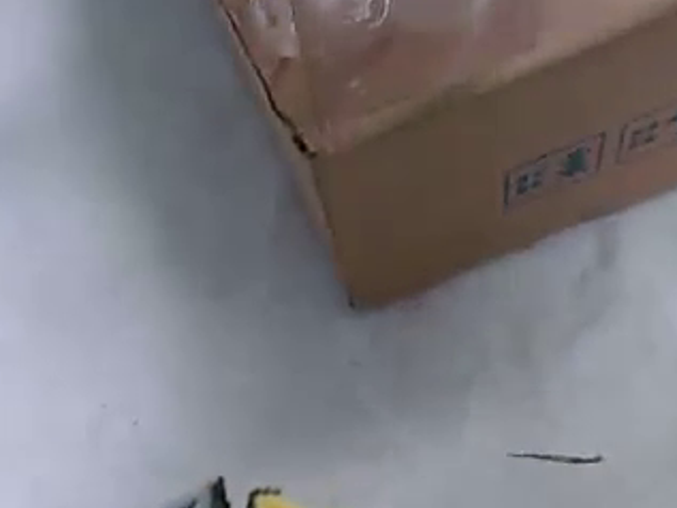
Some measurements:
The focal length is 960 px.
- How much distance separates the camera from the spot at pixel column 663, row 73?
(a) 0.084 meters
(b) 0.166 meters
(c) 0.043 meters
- (b)
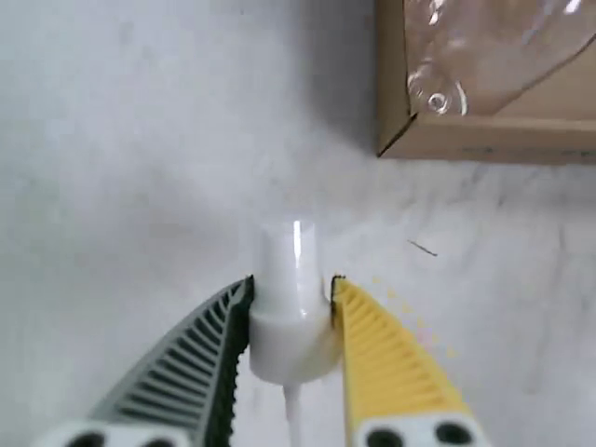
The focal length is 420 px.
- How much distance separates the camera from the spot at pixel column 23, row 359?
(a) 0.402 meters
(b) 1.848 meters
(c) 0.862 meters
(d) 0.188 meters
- (d)
